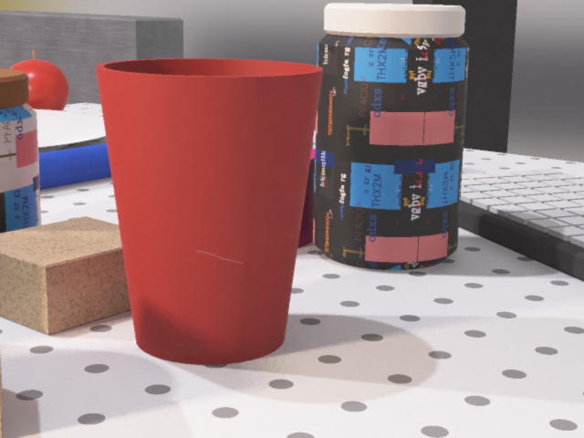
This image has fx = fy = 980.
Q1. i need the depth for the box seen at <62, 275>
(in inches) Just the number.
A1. 15.8

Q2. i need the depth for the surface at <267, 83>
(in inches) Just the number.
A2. 13.5

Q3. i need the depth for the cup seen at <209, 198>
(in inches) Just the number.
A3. 13.8

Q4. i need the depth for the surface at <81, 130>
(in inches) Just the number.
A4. 34.9

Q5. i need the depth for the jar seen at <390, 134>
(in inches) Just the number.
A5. 18.9

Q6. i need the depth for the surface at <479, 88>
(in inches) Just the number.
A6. 73.9

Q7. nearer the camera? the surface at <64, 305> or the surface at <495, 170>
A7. surface at <64, 305>

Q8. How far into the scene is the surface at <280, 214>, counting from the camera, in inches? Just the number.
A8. 14.4

